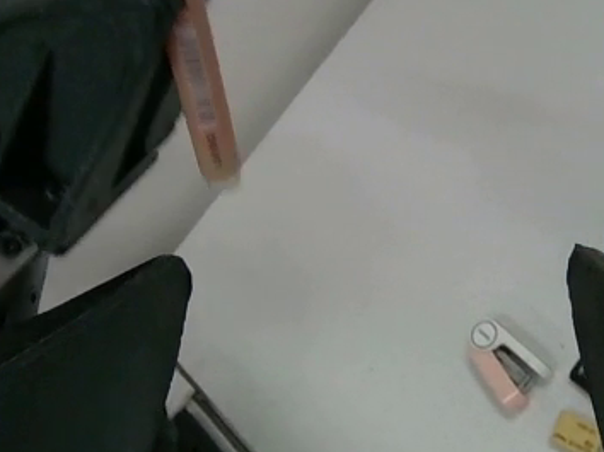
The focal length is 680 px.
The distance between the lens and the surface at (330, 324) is 61.5 cm.
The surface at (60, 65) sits 17.2 cm from the camera.
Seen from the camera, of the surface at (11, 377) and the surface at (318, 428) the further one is the surface at (318, 428).
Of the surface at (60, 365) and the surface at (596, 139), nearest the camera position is the surface at (60, 365).
